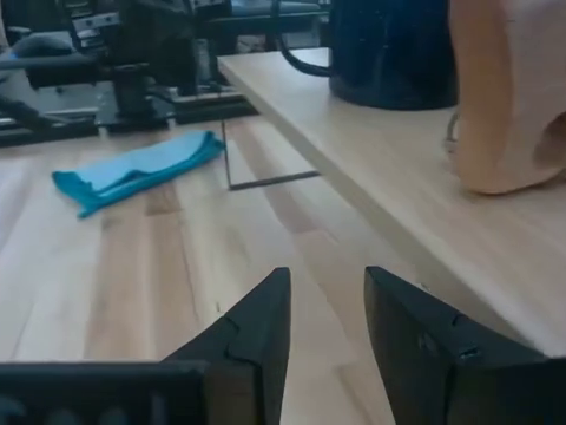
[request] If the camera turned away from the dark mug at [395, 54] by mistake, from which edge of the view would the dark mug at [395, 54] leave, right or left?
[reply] Right.
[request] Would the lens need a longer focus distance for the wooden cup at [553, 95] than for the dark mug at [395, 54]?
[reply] No.
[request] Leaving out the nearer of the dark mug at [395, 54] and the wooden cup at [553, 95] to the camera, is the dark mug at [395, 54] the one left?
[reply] Yes.
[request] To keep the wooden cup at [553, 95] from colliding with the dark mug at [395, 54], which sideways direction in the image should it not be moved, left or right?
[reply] Left.
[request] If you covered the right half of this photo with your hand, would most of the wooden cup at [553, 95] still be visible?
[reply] No.
